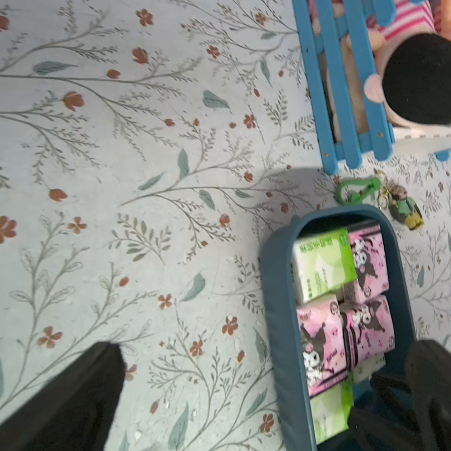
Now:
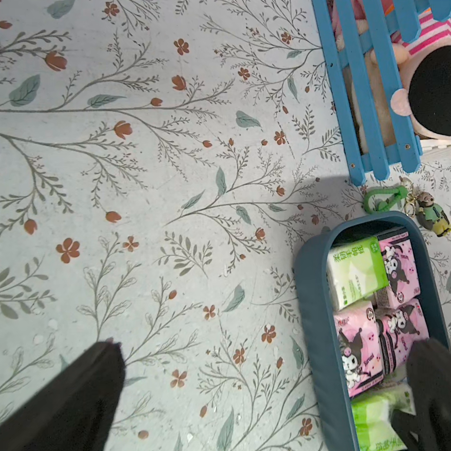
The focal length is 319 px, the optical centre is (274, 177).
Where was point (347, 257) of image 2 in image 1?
[314, 249]
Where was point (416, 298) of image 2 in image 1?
[383, 294]
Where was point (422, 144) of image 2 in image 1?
[394, 132]
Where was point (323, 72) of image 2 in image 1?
[299, 57]
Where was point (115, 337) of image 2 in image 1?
[56, 326]
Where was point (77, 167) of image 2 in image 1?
[17, 139]
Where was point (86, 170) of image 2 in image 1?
[27, 143]
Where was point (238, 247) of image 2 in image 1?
[200, 233]
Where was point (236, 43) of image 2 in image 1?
[206, 20]
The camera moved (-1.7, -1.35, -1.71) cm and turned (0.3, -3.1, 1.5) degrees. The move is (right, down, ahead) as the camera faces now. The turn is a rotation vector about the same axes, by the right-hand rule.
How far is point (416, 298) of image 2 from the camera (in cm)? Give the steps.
In image 1: (383, 294)
Lens distortion: small, but non-square pixels can throw off triangulation
Estimated depth ≈ 37.0 cm
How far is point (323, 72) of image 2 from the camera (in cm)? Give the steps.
In image 1: (299, 57)
Lens distortion: small, but non-square pixels can throw off triangulation
Estimated depth ≈ 45.3 cm
